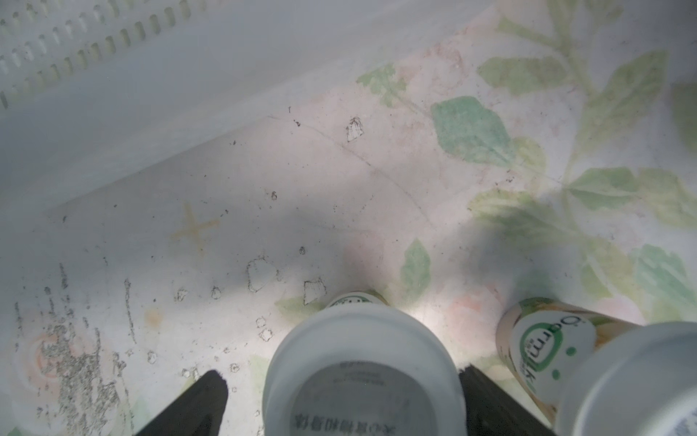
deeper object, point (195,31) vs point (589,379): Point (195,31).
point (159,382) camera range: 6 inches.
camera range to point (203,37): 5 inches.
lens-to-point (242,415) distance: 6 inches.
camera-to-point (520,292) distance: 6 inches.
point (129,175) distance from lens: 6 inches.
